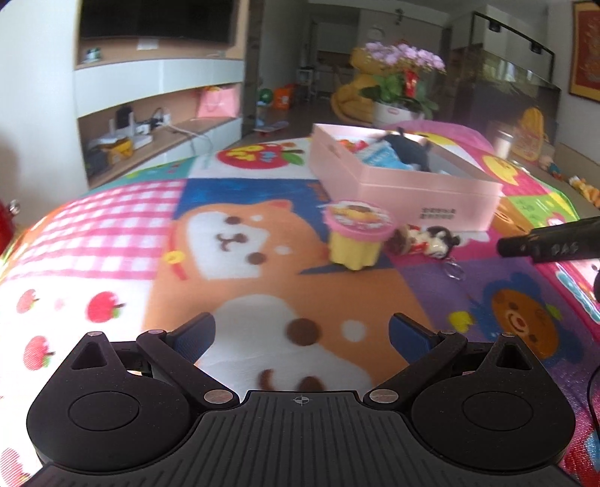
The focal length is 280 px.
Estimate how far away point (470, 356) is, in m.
0.079
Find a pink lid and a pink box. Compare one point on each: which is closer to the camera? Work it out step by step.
Pink lid: at (357, 220), depth ~ 20.4 cm
Pink box: at (461, 202), depth ~ 27.2 cm
Compare the depths: 20.4 < 27.2
Answer: pink lid
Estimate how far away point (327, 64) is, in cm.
475.5
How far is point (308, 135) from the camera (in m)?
2.667
